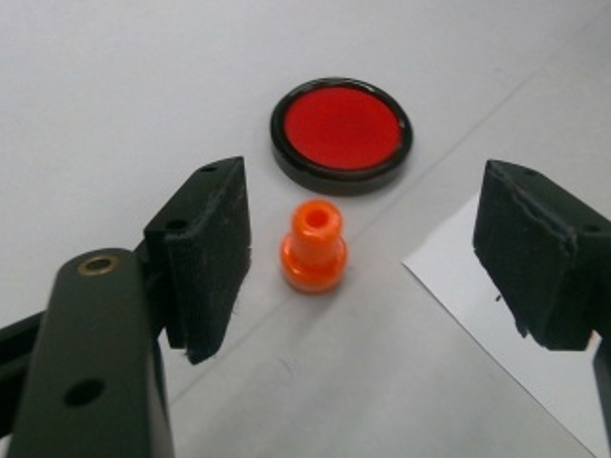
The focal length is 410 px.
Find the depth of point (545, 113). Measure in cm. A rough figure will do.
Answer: around 23 centimetres
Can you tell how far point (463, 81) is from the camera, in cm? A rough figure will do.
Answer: around 24 centimetres
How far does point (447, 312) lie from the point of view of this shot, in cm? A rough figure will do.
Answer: around 16 centimetres
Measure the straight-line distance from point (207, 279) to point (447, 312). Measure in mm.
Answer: around 110 millimetres
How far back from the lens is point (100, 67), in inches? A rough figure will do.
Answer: around 9 inches
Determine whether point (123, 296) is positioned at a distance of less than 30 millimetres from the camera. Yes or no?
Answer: no
